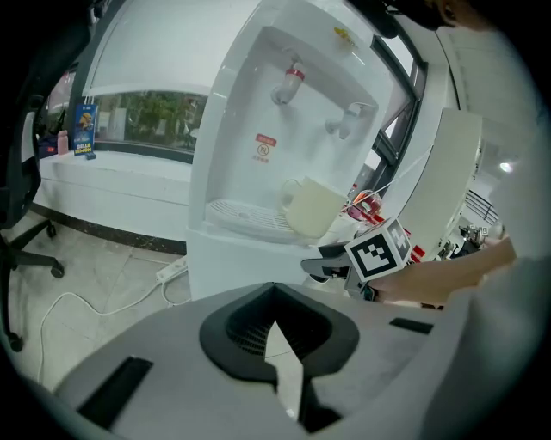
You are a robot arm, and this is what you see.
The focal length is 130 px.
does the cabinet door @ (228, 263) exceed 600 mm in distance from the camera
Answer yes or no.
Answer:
no
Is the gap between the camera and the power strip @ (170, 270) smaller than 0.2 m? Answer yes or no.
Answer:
no
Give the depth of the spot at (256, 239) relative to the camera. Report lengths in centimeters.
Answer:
24.9 cm
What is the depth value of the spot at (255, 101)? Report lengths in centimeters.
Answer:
15.7 cm
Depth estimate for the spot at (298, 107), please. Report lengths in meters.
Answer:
0.176 m
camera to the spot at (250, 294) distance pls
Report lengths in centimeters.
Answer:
8.5 cm
